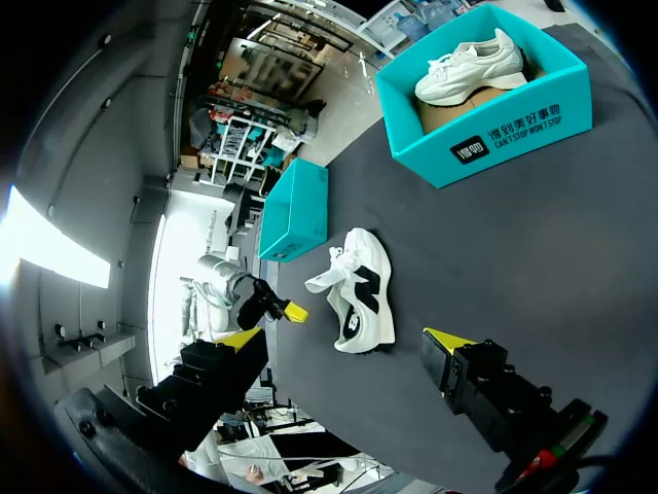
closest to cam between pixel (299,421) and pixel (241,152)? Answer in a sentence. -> Between pixel (241,152) and pixel (299,421), the nearer to the camera turns out to be pixel (299,421).
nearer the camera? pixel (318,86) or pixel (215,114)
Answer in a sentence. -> In the depth comparison of pixel (318,86) and pixel (215,114), the closer one is pixel (215,114).
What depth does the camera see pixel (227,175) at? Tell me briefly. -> The depth at pixel (227,175) is 4.17 m.
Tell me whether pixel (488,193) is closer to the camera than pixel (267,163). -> Yes
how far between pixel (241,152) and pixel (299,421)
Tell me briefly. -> Going straight from pixel (241,152) to pixel (299,421) covers 4.34 m.
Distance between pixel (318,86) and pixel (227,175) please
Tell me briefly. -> From pixel (318,86) to pixel (227,175) it is 2.80 m.
